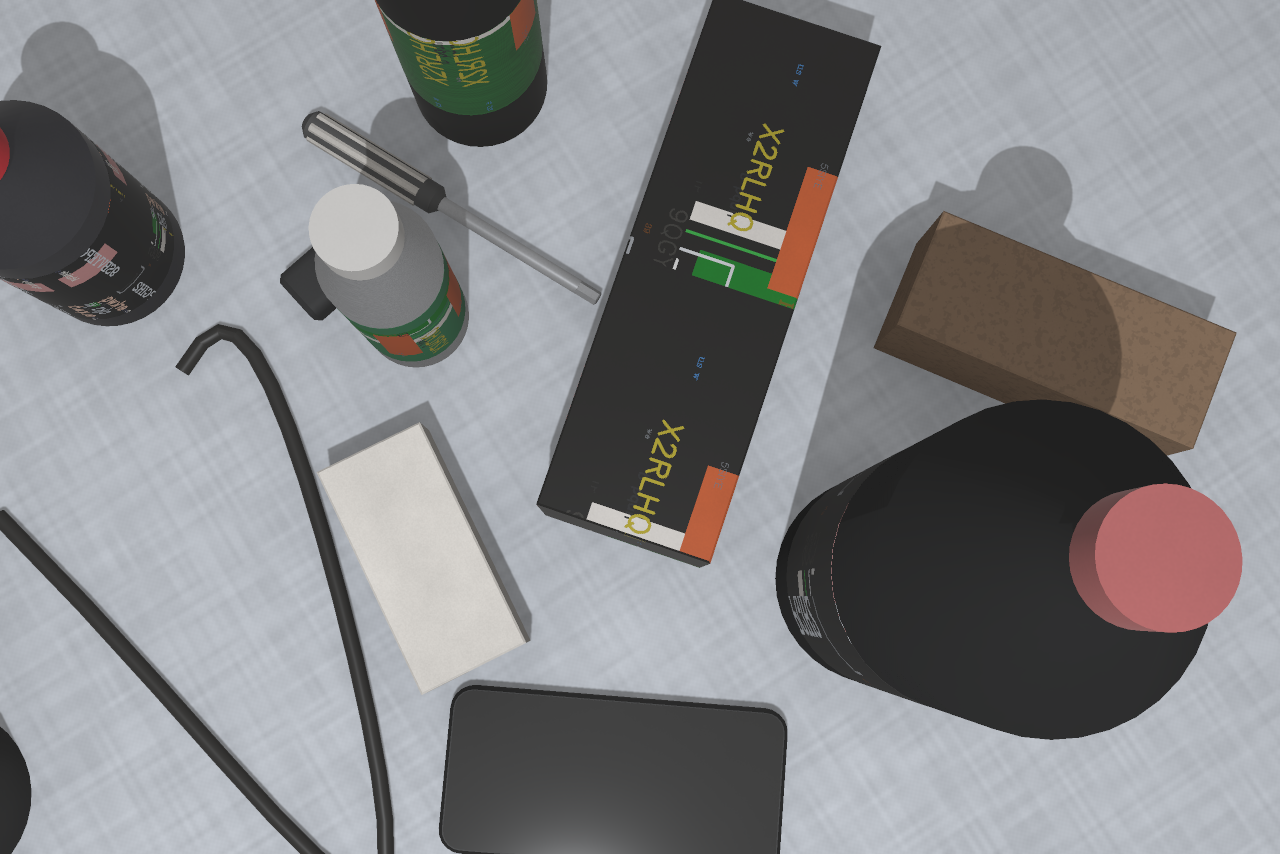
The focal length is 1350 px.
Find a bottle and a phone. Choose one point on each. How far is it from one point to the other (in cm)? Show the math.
Bottle: at (387, 275), depth ≈ 46.9 cm
Phone: at (610, 775), depth ≈ 56.1 cm
Difference across the image ≈ 21.1 cm
Depth difference = 56.1 − 46.9 = 9.2 cm
Distance = √(difference across the image² + depth difference²) = √(21.1² + 9.2²) = 23.0 cm
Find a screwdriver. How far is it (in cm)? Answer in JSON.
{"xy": [424, 192], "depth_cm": 58.6}
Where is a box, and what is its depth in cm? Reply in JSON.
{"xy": [1052, 333], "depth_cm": 54.2}
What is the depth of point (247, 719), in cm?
57.0
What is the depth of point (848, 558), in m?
0.397
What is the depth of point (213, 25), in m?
0.608
